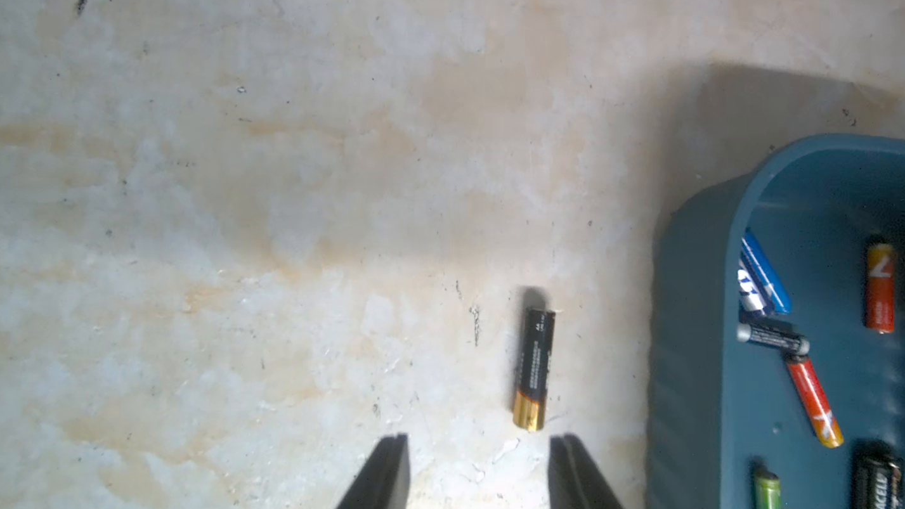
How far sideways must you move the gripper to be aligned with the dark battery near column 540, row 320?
2.3 cm right.
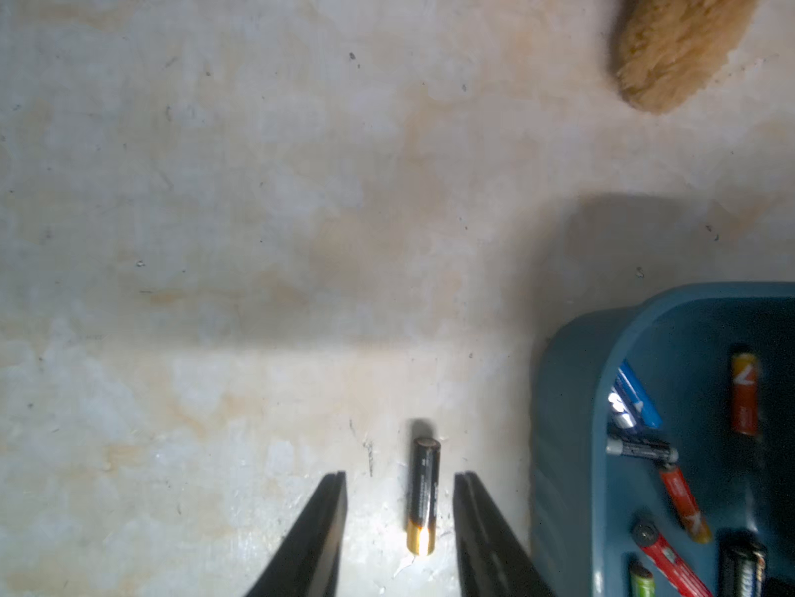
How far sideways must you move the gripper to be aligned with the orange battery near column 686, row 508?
15.1 cm right.
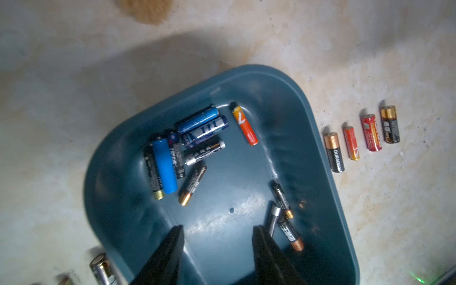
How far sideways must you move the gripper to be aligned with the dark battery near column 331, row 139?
13.9 cm right.
